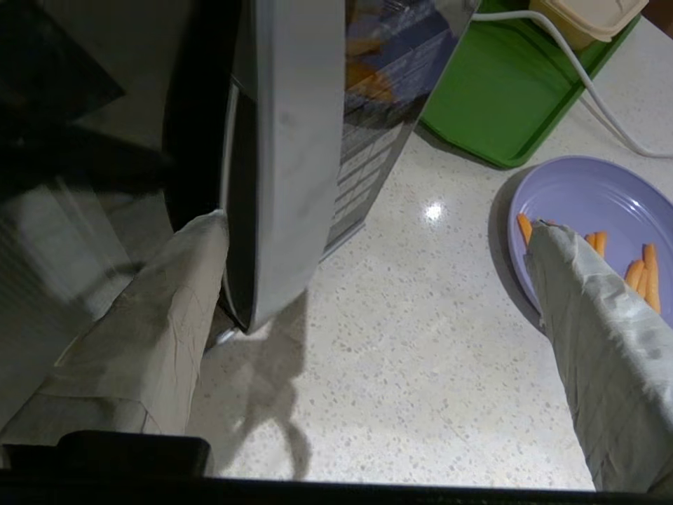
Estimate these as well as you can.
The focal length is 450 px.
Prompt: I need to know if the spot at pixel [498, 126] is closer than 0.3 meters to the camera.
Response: No.

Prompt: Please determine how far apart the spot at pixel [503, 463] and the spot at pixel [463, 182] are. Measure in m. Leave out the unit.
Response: 0.221

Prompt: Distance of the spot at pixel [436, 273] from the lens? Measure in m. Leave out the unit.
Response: 0.349

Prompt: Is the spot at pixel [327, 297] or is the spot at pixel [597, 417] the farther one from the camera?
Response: spot at pixel [327, 297]

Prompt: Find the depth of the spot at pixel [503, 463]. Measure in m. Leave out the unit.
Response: 0.300

